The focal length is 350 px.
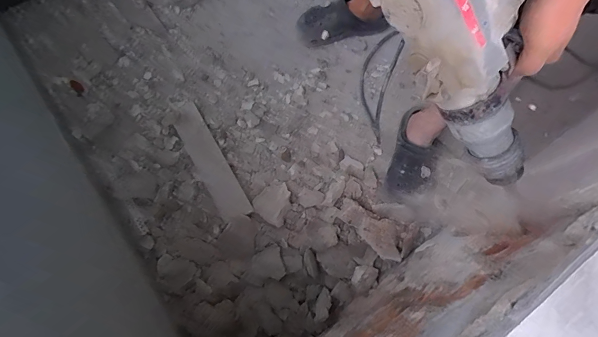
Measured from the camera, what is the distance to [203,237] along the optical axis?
0.782 m

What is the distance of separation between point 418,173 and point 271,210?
35.0 centimetres

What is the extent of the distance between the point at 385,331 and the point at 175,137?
644 millimetres

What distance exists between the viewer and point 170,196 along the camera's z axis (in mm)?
802

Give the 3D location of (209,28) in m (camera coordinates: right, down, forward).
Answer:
(-0.253, -0.398, 0.988)

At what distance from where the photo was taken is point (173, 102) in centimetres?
88.4

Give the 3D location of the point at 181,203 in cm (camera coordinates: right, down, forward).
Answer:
(-27.1, 8.0, 80.4)

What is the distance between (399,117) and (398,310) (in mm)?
550

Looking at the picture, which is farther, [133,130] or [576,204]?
[133,130]

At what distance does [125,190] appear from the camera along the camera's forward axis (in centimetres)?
78.4

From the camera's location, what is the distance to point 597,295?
0.771 ft

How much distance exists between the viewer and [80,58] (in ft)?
2.905

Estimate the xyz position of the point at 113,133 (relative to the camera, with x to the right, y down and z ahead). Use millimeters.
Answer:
(-447, -83, 837)

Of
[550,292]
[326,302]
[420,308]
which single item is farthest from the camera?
[326,302]

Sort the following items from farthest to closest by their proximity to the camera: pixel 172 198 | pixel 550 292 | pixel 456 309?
pixel 172 198 → pixel 456 309 → pixel 550 292

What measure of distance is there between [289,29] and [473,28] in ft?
2.486

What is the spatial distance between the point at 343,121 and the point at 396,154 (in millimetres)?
160

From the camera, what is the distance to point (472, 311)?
35.1 centimetres

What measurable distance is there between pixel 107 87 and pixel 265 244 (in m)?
0.568

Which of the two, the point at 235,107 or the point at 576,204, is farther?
the point at 235,107

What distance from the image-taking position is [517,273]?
1.204 ft

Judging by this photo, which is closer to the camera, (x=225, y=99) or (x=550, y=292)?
(x=550, y=292)

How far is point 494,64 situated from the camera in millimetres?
330
